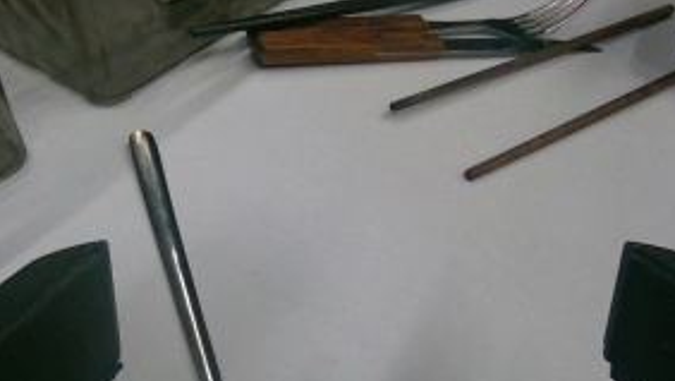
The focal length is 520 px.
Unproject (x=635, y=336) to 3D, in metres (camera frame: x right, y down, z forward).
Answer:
(0.045, 0.022, 0.079)

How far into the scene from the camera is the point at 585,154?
245 mm

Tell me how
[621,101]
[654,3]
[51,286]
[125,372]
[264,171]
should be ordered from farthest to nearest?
1. [654,3]
2. [621,101]
3. [264,171]
4. [125,372]
5. [51,286]

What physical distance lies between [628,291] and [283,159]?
0.493 ft

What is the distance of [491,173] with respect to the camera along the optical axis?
225 mm

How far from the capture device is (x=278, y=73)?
0.252 metres

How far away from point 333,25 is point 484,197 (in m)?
0.121

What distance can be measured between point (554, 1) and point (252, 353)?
308 mm

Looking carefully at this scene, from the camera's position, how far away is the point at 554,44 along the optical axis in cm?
30.9

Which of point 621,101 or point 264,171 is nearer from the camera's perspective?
point 264,171

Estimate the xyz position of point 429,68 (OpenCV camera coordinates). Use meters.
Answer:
(0.047, -0.063, 0.276)

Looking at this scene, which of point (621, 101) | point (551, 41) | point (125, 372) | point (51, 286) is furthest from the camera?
point (551, 41)

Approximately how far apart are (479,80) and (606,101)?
6.9cm

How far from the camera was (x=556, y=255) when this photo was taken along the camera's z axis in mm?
198

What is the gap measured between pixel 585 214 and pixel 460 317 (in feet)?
0.268

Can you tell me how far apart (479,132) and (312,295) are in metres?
0.122

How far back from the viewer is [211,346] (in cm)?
15.1

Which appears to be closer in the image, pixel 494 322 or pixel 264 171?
pixel 494 322

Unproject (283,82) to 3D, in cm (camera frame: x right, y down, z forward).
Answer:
(-2.6, -5.0, 24.8)

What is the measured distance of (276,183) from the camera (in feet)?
0.663

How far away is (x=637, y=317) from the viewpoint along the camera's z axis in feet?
0.257

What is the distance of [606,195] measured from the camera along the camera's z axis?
0.227 m
